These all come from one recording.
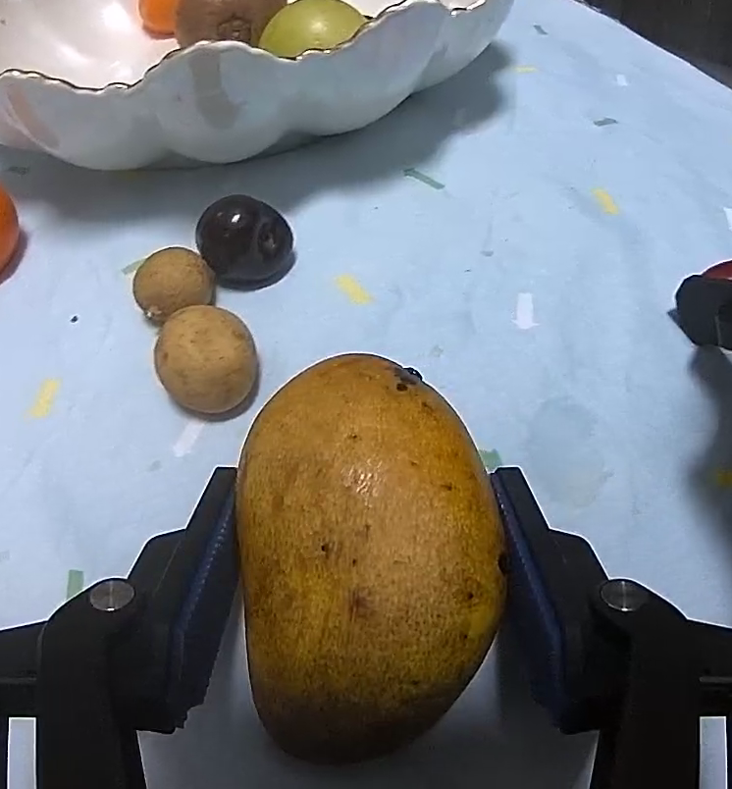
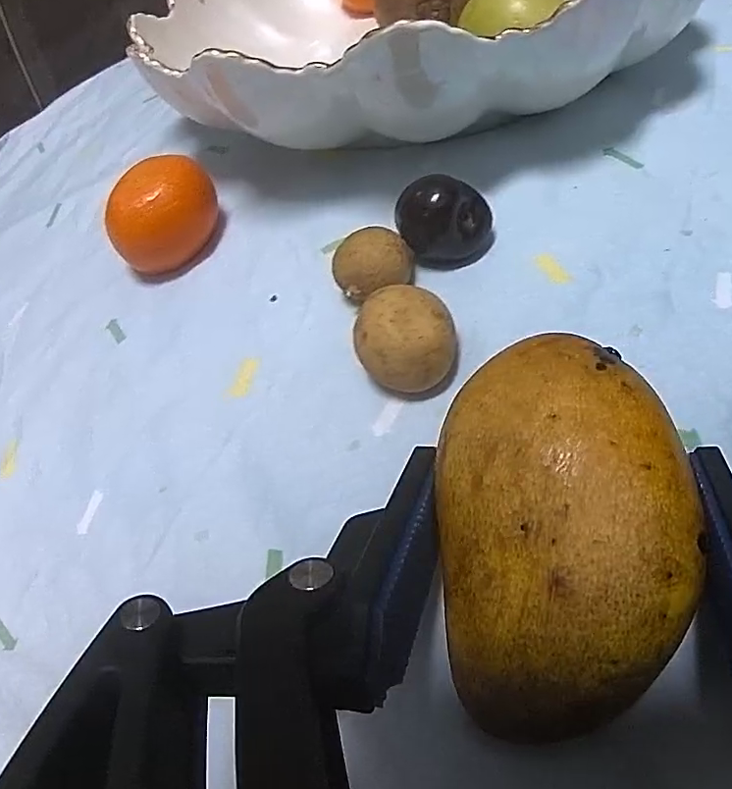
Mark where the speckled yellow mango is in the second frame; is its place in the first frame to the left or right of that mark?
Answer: left
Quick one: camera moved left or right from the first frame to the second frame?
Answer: left
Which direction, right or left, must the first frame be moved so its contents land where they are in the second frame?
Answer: right
